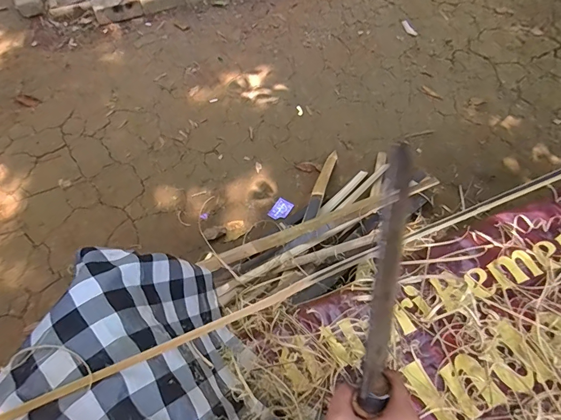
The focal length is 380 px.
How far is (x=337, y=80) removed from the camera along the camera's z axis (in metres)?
1.548

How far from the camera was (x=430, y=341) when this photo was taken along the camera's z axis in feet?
1.996

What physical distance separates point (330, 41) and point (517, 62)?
805 millimetres

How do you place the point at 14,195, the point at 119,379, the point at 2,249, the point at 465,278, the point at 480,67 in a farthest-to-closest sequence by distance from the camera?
1. the point at 480,67
2. the point at 14,195
3. the point at 2,249
4. the point at 465,278
5. the point at 119,379

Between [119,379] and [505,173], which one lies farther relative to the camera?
[505,173]

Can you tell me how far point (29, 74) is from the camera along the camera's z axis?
1.598 meters

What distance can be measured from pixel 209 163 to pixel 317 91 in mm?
534

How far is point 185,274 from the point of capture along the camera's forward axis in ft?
1.860

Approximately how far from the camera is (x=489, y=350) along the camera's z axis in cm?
59.4

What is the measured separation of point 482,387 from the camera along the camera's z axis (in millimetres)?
561

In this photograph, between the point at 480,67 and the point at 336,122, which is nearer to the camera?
the point at 336,122

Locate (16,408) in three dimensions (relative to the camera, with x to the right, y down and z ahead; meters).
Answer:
(-0.261, 0.197, 0.375)

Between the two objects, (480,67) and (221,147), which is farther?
(480,67)

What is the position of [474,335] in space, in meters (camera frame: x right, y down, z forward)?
(0.310, 0.201, 0.605)

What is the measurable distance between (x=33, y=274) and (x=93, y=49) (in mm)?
1052

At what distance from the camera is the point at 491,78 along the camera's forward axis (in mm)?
1573

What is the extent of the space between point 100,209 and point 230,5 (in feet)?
3.843

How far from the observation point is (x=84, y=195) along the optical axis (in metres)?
1.301

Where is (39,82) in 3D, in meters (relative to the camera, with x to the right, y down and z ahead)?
(-1.006, -0.534, 1.582)

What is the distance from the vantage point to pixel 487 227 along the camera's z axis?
0.736 m

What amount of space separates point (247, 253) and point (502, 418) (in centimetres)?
61.2

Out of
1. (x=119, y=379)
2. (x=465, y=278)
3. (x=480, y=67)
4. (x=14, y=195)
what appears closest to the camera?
(x=119, y=379)

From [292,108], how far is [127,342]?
121.8cm
